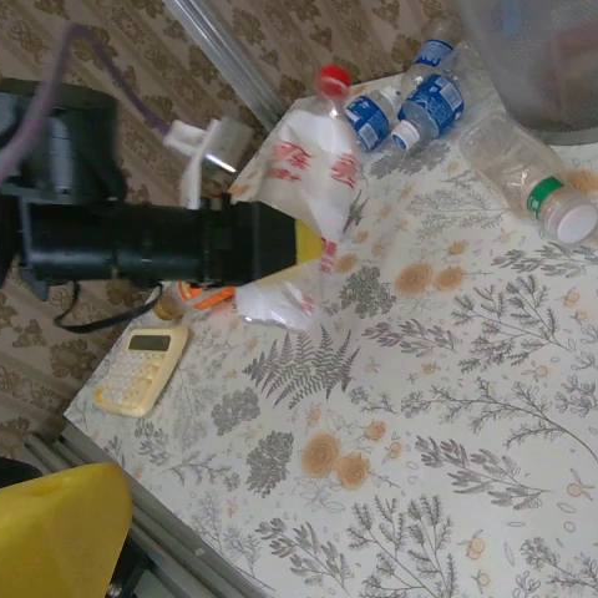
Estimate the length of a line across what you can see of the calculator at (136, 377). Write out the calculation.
Real size ≈ 12.5 cm
Opposite edges: (115, 413), (166, 327)
Apparent size = √((166 - 115)² + (413 - 327)²) = 100 px
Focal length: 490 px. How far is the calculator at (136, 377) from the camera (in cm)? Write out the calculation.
Distance = focal length × real size / apparent size = 490 × 12.5 / 100 = 61.2 cm
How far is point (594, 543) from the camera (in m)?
0.287
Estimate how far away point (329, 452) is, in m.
0.429
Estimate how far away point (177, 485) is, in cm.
50.7
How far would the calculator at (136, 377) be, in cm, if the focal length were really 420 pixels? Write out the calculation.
Distance = focal length × real size / apparent size = 420 × 12.5 / 100 = 52.5 cm
